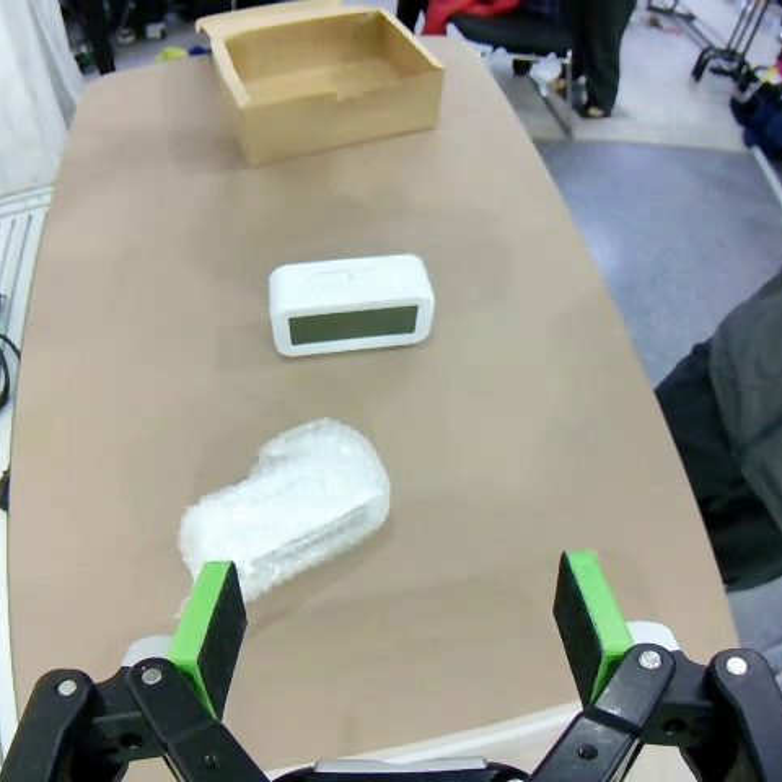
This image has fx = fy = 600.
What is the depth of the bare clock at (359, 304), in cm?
48.8
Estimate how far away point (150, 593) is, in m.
0.417
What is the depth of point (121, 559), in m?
0.427
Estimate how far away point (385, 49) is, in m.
0.729
